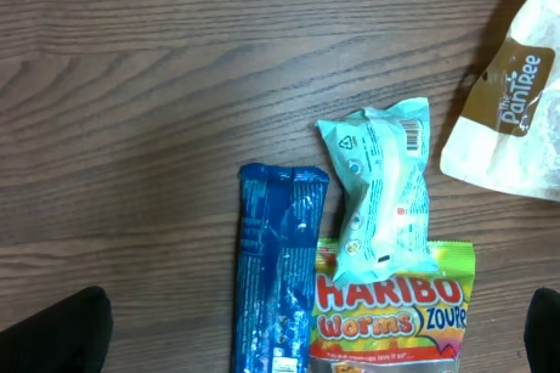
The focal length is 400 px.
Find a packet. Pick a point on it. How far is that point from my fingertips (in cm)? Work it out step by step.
Where the fingertips would meet: pixel (308, 310), depth ≈ 9.5 cm
Packet: pixel (377, 140), depth ≈ 26.0 cm
Forward = object depth − fingertip depth = 26.0 − 9.5 = 16.5 cm
Right of the fingertips ≈ 4.3 cm
Down from the fingertips ≈ -5.4 cm
Total distance = √(forward² + right² + down²) = √(16.5² + 4.3² + (-5.4)²) = 17.9 cm
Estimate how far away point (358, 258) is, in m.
0.27
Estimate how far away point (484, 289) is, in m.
0.32
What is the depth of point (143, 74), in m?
0.27
